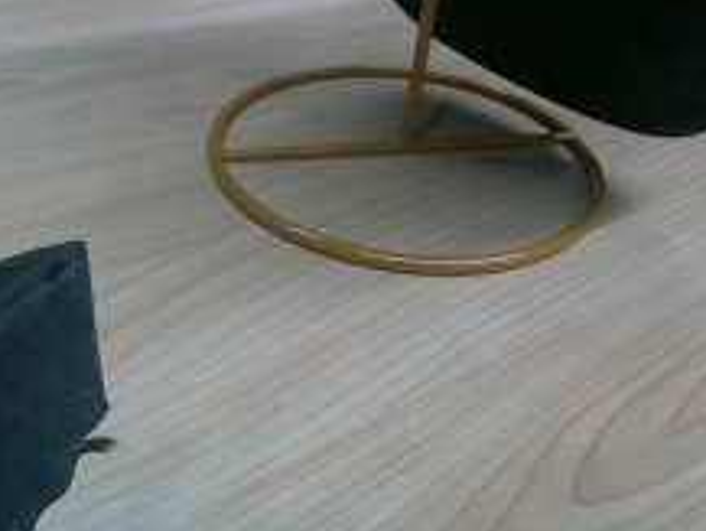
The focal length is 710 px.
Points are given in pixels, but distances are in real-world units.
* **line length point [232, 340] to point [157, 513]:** 5.5 cm
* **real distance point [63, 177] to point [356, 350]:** 13.2 cm
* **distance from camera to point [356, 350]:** 20.0 cm
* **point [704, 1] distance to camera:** 19.7 cm
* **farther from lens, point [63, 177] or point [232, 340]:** point [63, 177]
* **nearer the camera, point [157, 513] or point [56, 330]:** point [56, 330]
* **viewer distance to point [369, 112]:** 31.8 cm
